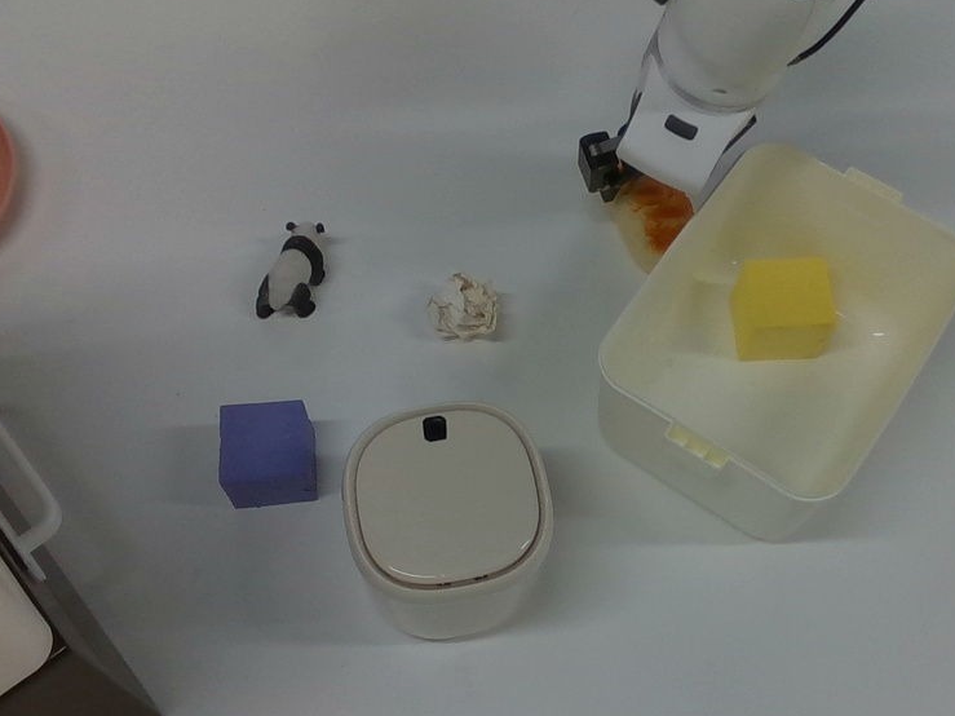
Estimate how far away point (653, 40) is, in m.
0.761
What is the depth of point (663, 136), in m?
0.759
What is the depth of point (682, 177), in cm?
76.3
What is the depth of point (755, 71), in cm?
70.7
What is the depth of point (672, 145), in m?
0.759
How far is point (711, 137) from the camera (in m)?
0.760
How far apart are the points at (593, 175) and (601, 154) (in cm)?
2.4
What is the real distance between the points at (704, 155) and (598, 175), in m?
0.143
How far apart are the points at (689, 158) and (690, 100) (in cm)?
3.7
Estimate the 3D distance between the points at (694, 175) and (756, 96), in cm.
6.4
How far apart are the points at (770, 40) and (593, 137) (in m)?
0.215
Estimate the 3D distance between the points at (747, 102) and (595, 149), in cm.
14.7
